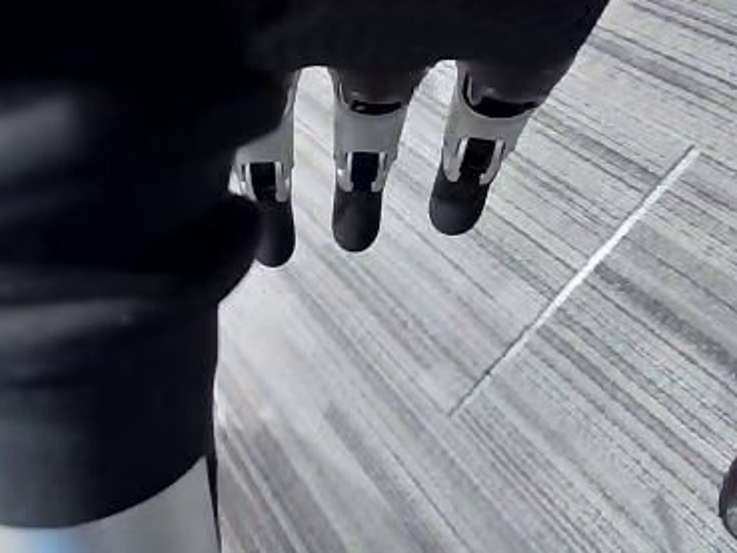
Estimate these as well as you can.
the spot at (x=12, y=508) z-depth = 2.1 inches
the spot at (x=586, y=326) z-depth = 21.7 inches
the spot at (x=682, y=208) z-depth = 20.8 inches
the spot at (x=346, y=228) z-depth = 7.6 inches
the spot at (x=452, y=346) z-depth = 24.7 inches
